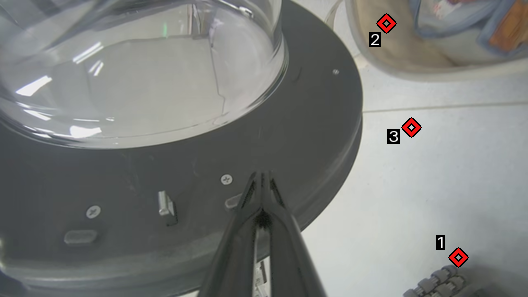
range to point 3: 46.0 cm.
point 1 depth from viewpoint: 38.2 cm.
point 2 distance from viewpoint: 31.5 cm.
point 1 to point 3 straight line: 27.9 cm.
